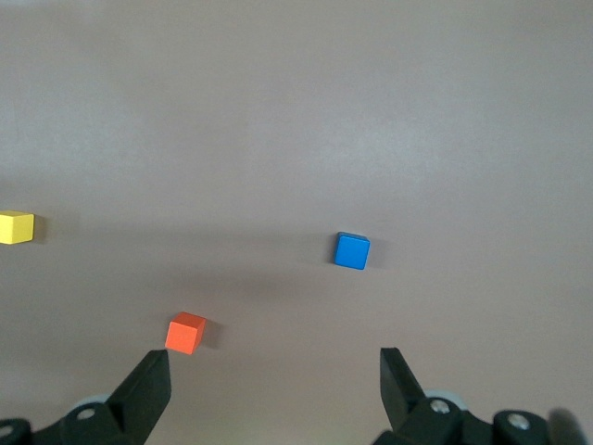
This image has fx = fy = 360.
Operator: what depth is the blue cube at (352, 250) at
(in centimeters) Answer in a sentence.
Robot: The distance from the camera to the blue cube at (352, 250) is 58.5 cm.
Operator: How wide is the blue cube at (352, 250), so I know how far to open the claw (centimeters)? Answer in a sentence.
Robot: The real width of the blue cube at (352, 250) is roughly 5.4 cm.
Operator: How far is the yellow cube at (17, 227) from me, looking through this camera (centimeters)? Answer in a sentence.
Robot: In camera coordinates, the yellow cube at (17, 227) has a depth of 62.4 cm.
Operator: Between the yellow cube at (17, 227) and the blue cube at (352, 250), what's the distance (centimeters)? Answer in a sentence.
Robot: The segment joining the yellow cube at (17, 227) and the blue cube at (352, 250) has a length of 58.5 cm.
